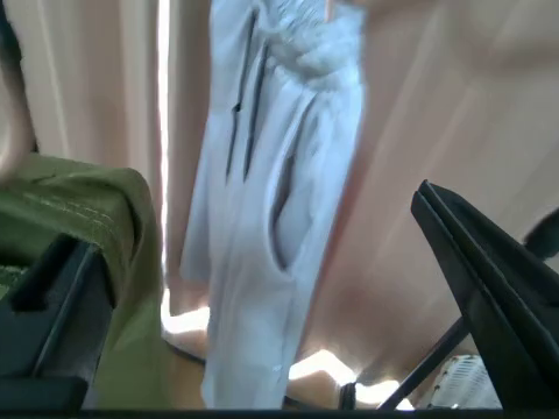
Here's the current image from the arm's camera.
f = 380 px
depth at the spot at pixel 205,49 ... 56.9 cm
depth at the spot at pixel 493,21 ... 55.8 cm
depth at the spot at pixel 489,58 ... 59.1 cm
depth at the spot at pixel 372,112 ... 69.1 cm
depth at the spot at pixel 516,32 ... 55.9 cm
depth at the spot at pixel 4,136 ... 81.4 cm
